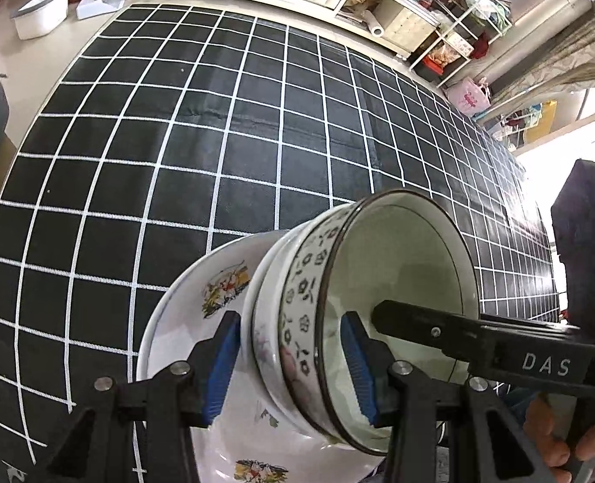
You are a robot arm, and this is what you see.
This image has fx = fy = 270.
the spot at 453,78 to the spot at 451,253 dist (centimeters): 205.0
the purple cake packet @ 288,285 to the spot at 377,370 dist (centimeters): purple cake packet not visible
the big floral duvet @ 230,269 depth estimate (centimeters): no big floral duvet in this image
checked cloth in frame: yes
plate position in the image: 207,303
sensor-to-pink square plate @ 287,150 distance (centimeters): can't see any pink square plate
